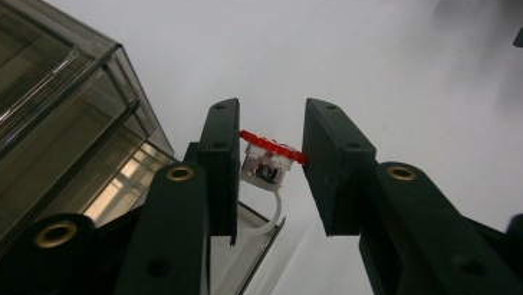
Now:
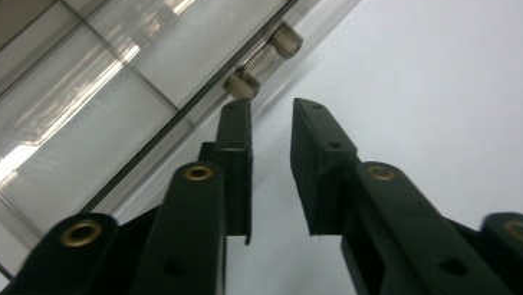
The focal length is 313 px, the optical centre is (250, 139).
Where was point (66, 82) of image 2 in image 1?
out of view
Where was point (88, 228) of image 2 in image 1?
on the gripper
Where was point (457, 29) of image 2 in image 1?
out of view
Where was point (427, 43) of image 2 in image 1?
out of view
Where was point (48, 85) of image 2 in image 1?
out of view
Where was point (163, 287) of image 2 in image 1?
on the gripper
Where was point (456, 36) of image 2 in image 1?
out of view
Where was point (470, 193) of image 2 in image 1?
out of view
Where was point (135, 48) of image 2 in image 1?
out of view
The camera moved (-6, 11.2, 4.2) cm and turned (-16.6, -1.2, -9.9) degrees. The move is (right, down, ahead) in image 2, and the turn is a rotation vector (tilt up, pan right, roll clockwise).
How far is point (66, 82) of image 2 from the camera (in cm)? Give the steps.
In image 1: out of view, so can't triangulate
Estimated depth ~ 13.2 cm
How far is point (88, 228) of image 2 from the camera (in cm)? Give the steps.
In image 1: it moves with the camera, so can't triangulate
Estimated depth ~ 6.3 cm
